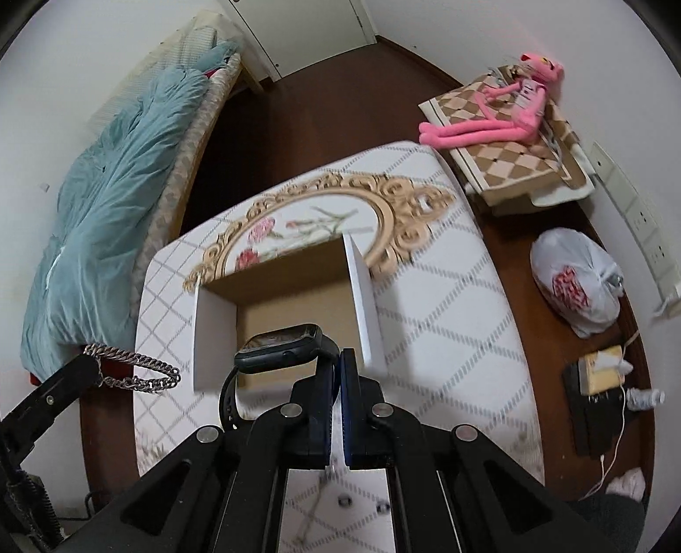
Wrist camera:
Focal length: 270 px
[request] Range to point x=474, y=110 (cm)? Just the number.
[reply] 62.6
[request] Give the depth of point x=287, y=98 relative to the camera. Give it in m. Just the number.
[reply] 1.543
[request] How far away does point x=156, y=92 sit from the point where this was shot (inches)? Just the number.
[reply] 38.2
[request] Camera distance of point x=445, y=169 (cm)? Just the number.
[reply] 32.9
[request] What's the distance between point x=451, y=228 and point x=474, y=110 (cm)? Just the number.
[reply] 63.3
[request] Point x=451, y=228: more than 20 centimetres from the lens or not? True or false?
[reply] true
